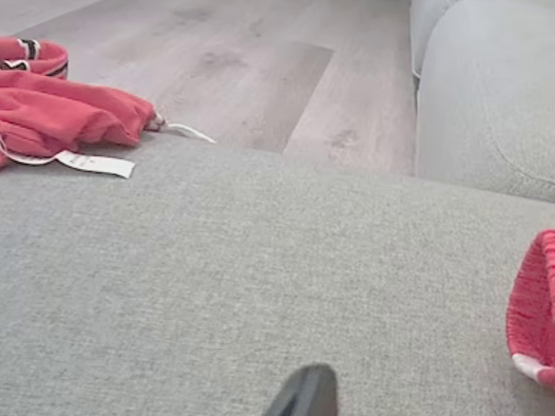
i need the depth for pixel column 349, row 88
204.6 centimeters from the camera.
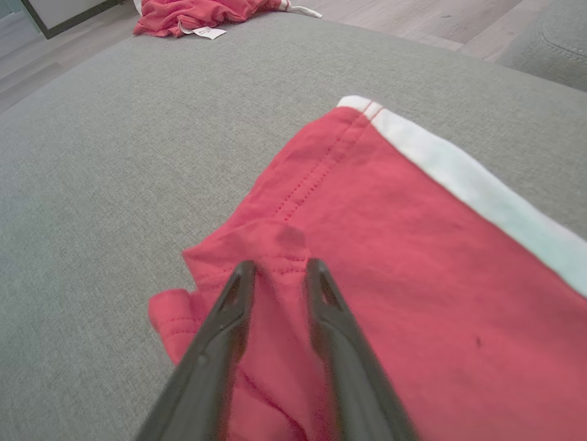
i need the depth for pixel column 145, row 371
14.1 centimeters from the camera.
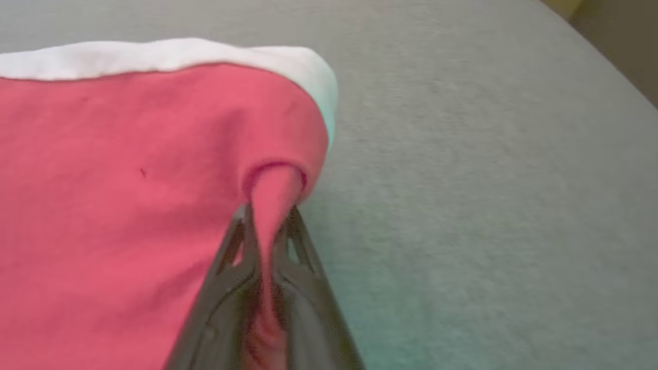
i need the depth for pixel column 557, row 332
16.8 centimeters from the camera.
